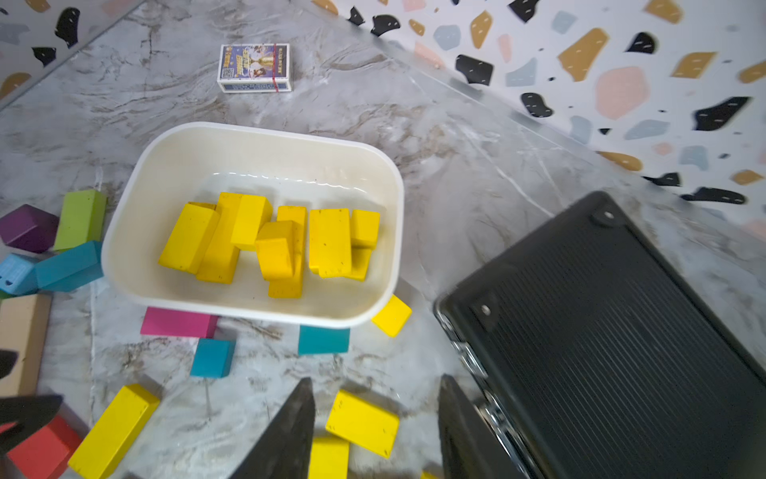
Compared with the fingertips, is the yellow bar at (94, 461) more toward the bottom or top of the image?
Bottom.

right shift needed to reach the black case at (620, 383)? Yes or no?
Yes.

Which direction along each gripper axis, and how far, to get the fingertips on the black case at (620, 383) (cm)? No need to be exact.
Right 19 cm, down 10 cm, forward 8 cm.

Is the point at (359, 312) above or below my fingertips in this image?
Above.

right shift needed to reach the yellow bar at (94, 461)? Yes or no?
No.

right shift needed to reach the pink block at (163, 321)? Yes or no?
No.

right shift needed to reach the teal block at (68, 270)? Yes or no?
No.

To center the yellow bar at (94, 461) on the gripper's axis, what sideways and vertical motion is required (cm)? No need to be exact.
Left 23 cm, down 16 cm.

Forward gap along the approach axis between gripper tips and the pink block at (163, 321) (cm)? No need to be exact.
13 cm.

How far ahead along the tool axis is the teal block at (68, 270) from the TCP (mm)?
146 mm.

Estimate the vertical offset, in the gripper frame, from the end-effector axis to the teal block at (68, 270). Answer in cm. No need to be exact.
Down 5 cm.

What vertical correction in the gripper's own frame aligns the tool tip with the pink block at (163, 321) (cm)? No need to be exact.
Down 9 cm.

